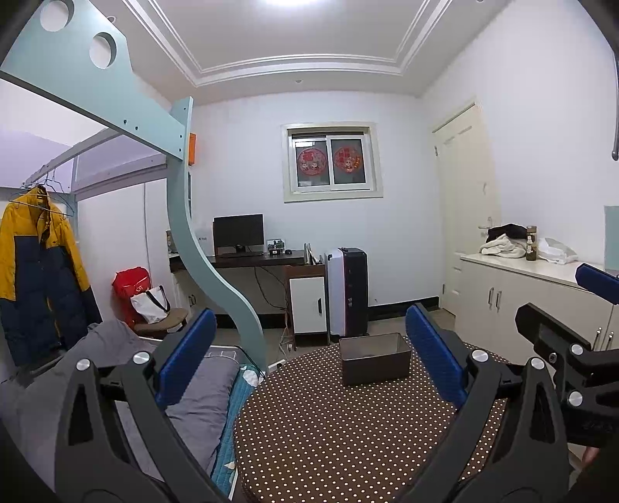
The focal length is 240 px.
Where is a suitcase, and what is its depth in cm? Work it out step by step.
Location: (348, 293)
Endpoints: (327, 292), (368, 292)
Size in the image = 368 - 327 = 41 px
True size ≈ 34.0 cm
Depth = focal length * true size / size in the image = 240 * 34.0 / 41 = 199.0 cm
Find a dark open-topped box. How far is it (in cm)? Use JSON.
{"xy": [374, 357], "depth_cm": 41.0}
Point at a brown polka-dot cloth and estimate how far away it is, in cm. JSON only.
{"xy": [329, 433], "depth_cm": 28.6}
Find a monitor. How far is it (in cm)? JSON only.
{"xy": [238, 234], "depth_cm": 228.0}
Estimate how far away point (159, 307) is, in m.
1.449
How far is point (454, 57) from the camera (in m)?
1.480
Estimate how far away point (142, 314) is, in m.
1.303
